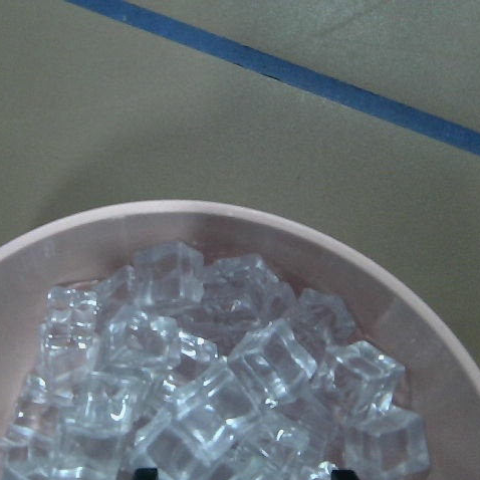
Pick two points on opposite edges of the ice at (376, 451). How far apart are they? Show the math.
Physical span ≈ 3.0 cm
Opposite edges: (347, 463), (424, 432)
Span in the image = √((424 − 347)² + (463 − 432)²) = 83 px
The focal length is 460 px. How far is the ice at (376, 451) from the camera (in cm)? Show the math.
Depth = focal length × physical span ÷ span in the image = 460 × 3.0 ÷ 83 = 16.6 cm
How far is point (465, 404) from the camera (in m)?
0.139
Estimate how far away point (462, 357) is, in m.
0.129
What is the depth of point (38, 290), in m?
0.173
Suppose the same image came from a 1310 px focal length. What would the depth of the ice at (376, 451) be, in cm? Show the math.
Depth = focal length × physical span ÷ span in the image = 1310 × 3.0 ÷ 83 = 47.3 cm
